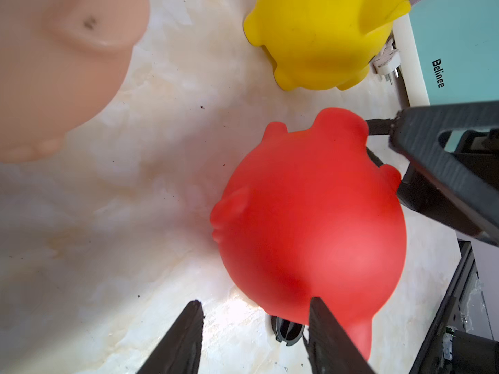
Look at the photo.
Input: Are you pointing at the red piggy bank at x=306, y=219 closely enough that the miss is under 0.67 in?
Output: Nope
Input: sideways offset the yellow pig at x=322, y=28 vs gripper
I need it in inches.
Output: Right by 2.0 in
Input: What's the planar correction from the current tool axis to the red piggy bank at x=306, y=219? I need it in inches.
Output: Right by 0.9 in, up by 1.2 in
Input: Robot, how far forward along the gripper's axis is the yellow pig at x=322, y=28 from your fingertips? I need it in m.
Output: 0.135 m
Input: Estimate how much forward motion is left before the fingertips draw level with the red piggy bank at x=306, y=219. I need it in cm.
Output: 2.1 cm
